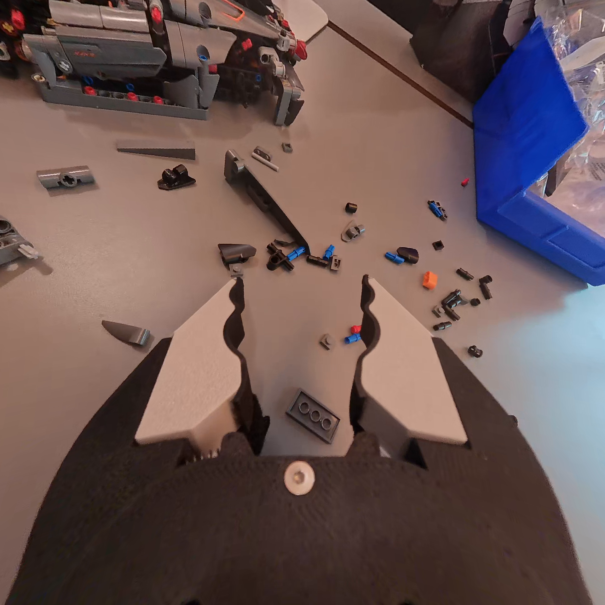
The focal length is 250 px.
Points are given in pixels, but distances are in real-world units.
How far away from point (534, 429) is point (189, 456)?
0.262 meters

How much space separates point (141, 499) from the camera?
0.152 ft

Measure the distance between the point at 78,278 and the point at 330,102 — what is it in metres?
0.292

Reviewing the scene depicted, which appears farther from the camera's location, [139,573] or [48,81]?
[48,81]

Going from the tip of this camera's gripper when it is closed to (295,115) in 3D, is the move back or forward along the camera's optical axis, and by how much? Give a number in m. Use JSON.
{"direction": "forward", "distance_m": 0.077}

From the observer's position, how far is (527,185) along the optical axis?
0.754 ft

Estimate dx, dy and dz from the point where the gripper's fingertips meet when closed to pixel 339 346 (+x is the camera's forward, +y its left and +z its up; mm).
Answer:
(19, -24, -45)

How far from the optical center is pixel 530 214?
24.7 cm

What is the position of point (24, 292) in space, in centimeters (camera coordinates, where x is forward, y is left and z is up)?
(12.4, 13.6, 0.5)

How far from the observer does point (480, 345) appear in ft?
0.708

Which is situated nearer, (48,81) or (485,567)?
(485,567)

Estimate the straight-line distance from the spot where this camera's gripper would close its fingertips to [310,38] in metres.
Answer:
0.349

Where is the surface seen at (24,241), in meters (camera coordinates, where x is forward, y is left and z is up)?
(0.124, 0.136, 0.030)

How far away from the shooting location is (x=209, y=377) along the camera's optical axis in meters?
0.074

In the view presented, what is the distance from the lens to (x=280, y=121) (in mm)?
230

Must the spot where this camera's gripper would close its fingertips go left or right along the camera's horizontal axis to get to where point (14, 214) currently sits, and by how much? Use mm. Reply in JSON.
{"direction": "left", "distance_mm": 154}

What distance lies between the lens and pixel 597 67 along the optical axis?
0.767 ft

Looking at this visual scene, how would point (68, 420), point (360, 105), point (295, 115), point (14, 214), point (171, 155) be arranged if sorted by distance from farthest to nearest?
point (360, 105) > point (295, 115) > point (171, 155) > point (14, 214) > point (68, 420)

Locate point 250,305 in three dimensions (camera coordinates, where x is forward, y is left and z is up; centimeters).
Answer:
(16.1, 3.3, -0.2)

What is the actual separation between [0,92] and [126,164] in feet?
0.266

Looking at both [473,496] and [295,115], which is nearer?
[473,496]

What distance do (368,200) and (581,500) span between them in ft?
0.946

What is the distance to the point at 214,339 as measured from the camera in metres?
0.088

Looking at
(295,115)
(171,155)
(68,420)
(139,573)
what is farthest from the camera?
(295,115)

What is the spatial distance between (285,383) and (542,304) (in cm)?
29.4

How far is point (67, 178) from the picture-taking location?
0.486 feet

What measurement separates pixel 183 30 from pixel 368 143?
0.606 ft
